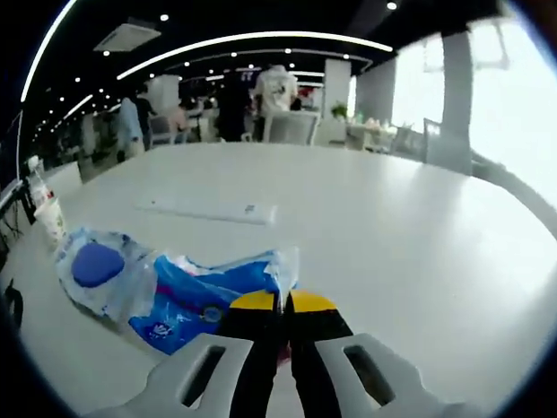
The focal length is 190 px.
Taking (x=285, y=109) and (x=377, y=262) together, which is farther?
(x=285, y=109)

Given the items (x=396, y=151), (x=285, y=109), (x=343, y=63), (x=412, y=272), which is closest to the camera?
(x=412, y=272)

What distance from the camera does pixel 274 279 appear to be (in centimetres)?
10.0

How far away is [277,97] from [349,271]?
237.1cm

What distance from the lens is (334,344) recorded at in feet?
0.179

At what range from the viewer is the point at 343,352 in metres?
0.049

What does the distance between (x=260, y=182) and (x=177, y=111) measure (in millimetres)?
2730

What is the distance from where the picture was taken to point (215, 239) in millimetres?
231

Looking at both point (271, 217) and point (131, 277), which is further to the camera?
point (271, 217)

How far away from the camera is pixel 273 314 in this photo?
3.09 inches

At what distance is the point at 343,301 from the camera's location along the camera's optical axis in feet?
0.503

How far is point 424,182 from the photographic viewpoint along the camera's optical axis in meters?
0.462

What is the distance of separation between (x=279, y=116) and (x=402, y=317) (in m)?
1.388

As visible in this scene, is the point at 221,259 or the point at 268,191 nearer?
the point at 221,259

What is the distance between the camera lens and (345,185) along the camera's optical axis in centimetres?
39.8

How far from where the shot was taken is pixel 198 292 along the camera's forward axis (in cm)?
11.6

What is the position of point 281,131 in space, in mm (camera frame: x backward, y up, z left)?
(-1367, 592, -19)

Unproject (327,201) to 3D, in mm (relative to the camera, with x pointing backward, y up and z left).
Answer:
(-328, 13, -87)

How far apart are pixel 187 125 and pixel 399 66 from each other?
426.0 cm

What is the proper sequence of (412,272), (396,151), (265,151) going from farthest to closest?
(396,151) → (265,151) → (412,272)

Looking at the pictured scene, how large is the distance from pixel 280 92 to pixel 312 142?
3.585 feet

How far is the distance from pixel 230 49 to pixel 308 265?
5390 millimetres

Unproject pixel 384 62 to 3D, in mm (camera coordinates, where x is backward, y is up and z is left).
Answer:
(-2999, 3531, -2523)
